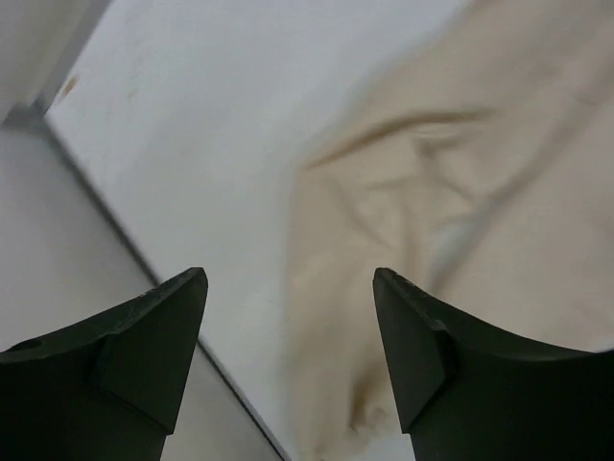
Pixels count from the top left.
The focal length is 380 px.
**depth check: pixel (154, 447) beyond pixel (167, 266)? (yes/no)**
no

**How much farther from the viewer is pixel (290, 15) than pixel (65, 397), in centimeters?**
25.6 cm

**Compute the depth of pixel (447, 114) in camera coordinates. (in centimeters)**
28.9 cm

**Kindly provide the distance between pixel (447, 114) and pixel (290, 15). (in centimeters)**
15.9 cm

**How far away does pixel (303, 345) sit from the point where this was shot, in centimeters?**
37.2 cm

**Pixel (93, 305) — depth, in centimeters?**
42.2 cm

